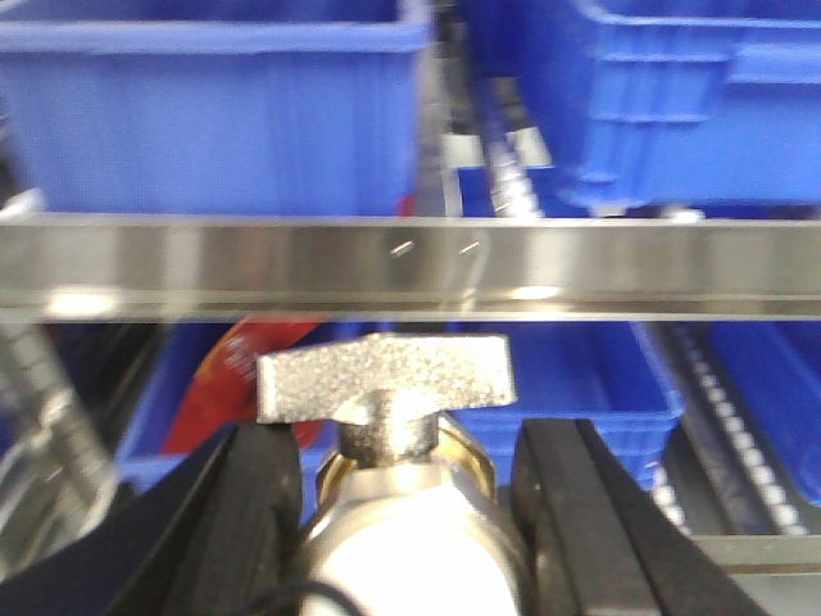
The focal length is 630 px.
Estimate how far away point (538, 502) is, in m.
0.094
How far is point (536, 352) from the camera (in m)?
1.093
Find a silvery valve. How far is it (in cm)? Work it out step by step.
Pixel: (386, 385)
Edge pixels: (257, 417), (511, 381)
Size in the image = sqrt((511 - 257)^2 + (417 - 381)^2) = 257 px
Actual size: about 4.7 cm
Distance from the camera = focal length * actual size / size in the image = 630 * 4.7 / 257 = 11.5 cm
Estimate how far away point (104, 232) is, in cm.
51.5
